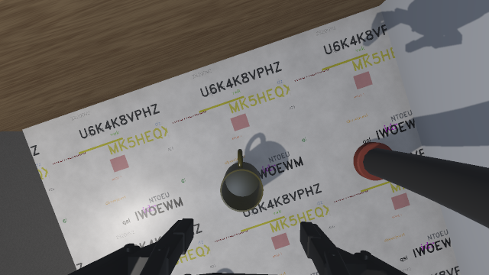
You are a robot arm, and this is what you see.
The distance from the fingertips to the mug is 375 millimetres.
